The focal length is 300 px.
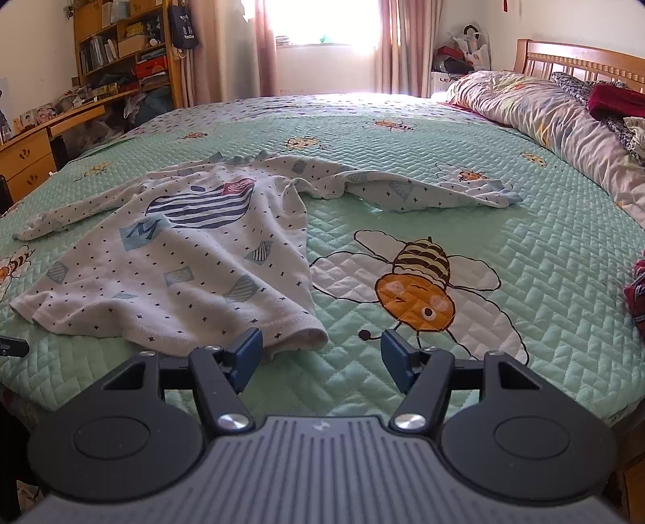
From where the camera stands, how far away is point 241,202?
0.371 meters

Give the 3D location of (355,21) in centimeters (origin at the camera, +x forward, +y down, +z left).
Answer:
(207.5, -216.8, -30.2)

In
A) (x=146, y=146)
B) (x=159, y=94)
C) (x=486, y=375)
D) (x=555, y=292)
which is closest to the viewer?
(x=486, y=375)

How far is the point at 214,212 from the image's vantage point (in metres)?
0.350

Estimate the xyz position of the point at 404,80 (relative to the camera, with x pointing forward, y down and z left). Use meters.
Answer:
(2.120, -1.505, -0.689)

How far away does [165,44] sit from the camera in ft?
5.287

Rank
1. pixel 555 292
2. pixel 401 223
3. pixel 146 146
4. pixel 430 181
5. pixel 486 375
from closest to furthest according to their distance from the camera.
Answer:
pixel 486 375, pixel 555 292, pixel 401 223, pixel 430 181, pixel 146 146

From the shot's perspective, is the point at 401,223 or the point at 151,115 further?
the point at 151,115

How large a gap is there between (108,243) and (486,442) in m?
0.401

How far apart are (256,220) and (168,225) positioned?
110 millimetres

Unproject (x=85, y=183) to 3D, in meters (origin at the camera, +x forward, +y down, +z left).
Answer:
(0.555, -0.193, 0.586)

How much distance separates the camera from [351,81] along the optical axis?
224.5cm

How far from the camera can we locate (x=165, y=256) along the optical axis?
283 mm

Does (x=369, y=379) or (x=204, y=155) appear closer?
(x=369, y=379)

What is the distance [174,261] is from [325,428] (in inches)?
10.61

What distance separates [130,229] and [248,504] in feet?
1.266

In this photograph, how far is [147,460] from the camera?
0.127 feet

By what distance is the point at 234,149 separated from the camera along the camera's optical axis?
607 millimetres

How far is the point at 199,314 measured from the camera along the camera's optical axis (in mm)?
216

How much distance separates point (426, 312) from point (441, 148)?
1.633 feet

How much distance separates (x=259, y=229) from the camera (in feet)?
0.978

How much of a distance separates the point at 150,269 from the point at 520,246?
393 millimetres

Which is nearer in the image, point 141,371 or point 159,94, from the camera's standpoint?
point 141,371
